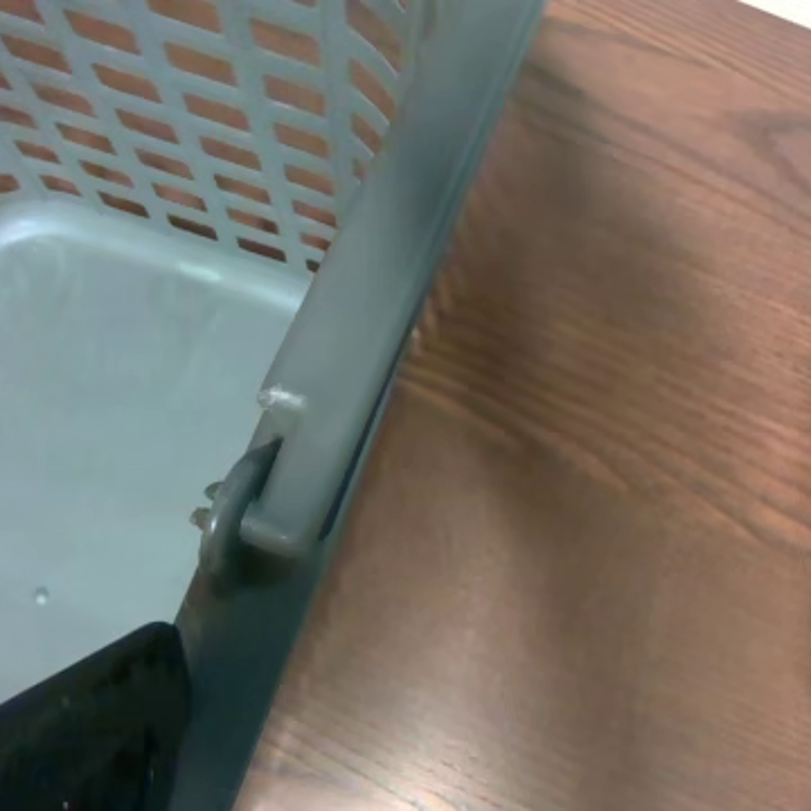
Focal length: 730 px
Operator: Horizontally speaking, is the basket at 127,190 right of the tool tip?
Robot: No
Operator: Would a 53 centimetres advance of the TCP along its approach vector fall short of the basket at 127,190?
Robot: No
